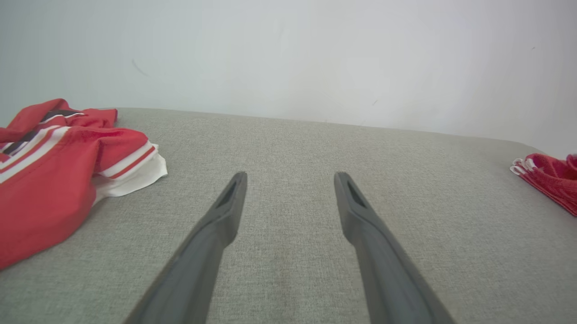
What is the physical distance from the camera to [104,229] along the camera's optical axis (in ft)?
0.568

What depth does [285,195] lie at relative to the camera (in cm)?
22.4

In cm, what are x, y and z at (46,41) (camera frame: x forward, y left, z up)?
(42.5, 49.6, 23.4)

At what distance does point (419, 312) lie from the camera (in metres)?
0.050

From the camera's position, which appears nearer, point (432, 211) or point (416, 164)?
point (432, 211)

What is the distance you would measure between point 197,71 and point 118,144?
36.2 cm

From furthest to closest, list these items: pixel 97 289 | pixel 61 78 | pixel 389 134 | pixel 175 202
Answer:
pixel 61 78 > pixel 389 134 > pixel 175 202 > pixel 97 289

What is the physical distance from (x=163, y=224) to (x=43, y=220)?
0.079 m

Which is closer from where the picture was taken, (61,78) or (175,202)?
(175,202)

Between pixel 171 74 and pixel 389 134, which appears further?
pixel 171 74

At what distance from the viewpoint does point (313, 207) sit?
0.216 m

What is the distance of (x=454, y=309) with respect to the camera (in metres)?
0.159

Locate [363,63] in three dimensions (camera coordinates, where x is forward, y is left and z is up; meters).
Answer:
(0.506, -0.180, 0.211)

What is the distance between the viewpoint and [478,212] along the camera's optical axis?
0.244 metres

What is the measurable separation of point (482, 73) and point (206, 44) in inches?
26.48

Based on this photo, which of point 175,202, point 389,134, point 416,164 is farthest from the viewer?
point 389,134

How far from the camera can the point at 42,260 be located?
0.149 meters

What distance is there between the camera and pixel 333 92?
1.768 feet

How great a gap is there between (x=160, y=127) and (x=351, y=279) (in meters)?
0.306

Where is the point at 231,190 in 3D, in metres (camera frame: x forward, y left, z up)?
(0.089, 0.022, -0.015)

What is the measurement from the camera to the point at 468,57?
514 mm

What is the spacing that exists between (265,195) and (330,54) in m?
0.395
